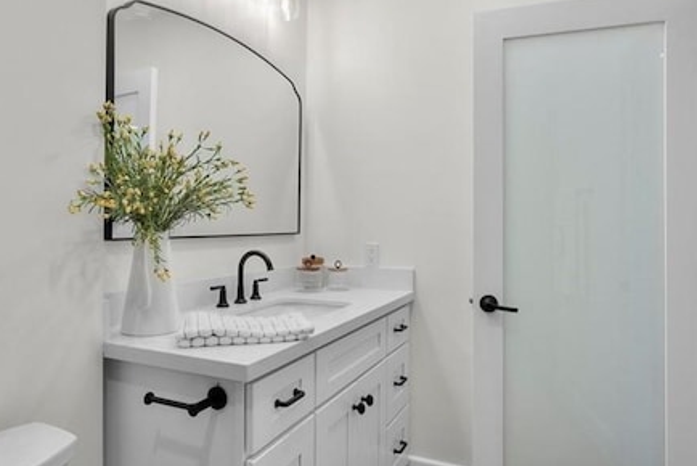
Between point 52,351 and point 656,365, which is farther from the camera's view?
point 656,365

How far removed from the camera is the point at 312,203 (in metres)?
2.52

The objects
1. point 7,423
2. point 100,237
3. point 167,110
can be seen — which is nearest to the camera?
point 7,423

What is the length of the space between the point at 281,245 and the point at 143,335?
1065 millimetres

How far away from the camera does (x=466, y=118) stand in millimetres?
2205

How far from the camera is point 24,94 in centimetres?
105

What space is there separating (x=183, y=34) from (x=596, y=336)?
1883 millimetres

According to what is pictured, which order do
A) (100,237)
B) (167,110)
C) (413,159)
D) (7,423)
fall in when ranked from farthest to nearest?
(413,159), (167,110), (100,237), (7,423)

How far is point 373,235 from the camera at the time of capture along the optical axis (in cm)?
238

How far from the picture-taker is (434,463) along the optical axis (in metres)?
2.25

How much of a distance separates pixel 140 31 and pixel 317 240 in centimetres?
130

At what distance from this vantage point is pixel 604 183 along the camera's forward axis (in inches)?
70.9

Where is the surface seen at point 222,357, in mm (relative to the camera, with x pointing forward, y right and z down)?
(1125, -294, 289)

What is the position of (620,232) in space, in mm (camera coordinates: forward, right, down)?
(1788, 998, -4)

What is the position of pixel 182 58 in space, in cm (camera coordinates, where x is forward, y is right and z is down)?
(171, -60, -63)

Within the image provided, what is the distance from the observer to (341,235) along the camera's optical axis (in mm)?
2452

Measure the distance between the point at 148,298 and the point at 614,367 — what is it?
1641 mm

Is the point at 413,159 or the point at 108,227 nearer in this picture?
the point at 108,227

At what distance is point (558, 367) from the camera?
1.87 metres

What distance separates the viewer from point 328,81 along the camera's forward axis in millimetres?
2493

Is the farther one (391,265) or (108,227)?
(391,265)

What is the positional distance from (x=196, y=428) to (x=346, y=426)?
1.94ft

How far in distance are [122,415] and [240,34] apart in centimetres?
154
